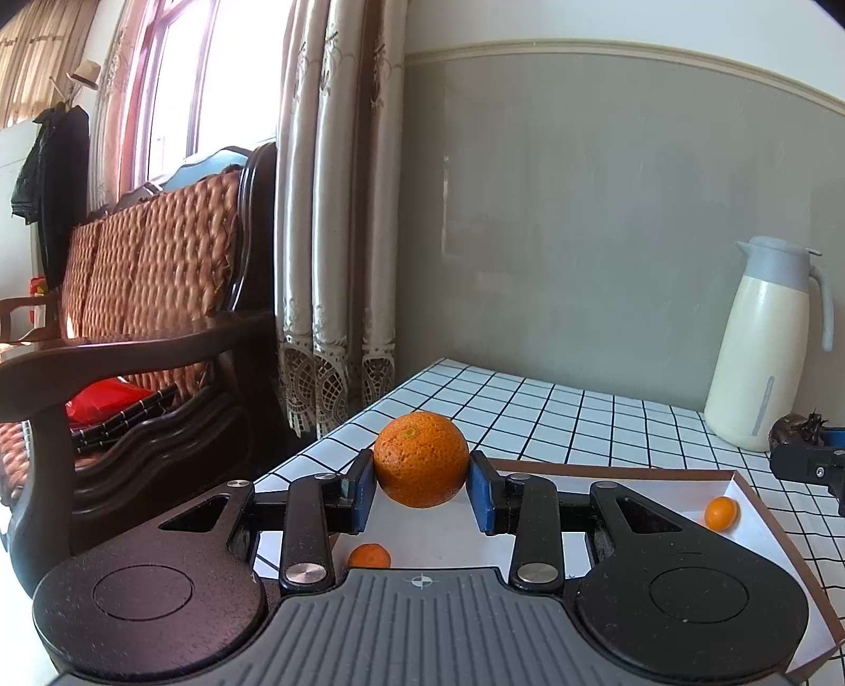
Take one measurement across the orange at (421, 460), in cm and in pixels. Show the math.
True size ≈ 3.5 cm
Opposite edges: (404, 415), (438, 504)
Size in pixels = √((438 − 404)² + (504 − 415)²) = 95 px
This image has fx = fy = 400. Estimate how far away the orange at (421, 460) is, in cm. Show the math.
Depth = focal length × true size / size in pixels = 400 × 3.5 / 95 = 14.7 cm
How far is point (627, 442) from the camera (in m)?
0.424
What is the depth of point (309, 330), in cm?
62.2
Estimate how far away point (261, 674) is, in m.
0.037
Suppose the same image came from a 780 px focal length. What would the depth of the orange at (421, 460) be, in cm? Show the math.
Depth = focal length × true size / size in pixels = 780 × 3.5 / 95 = 28.7 cm
